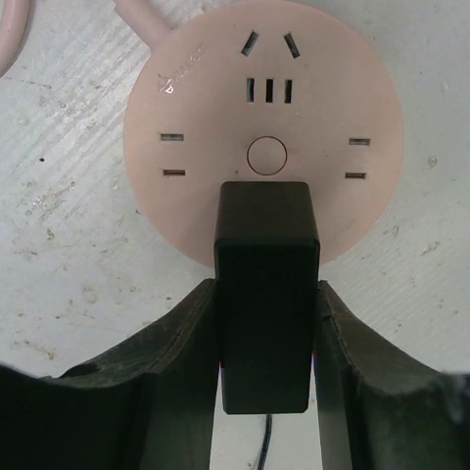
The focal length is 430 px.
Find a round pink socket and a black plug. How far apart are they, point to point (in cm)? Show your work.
Round pink socket: pixel (261, 88), depth: about 14.4 cm
Black plug: pixel (266, 294), depth: about 12.8 cm
Offset in the image plane: about 6.8 cm
Depth offset = 14.4 - 12.8 = 1.6 cm
Total distance = sqrt(offset in the image plane^2 + depth offset^2) = sqrt(6.8^2 + 1.6^2) = 7.0 cm
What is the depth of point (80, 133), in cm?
16.7
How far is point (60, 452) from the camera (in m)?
0.05
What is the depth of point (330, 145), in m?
0.15
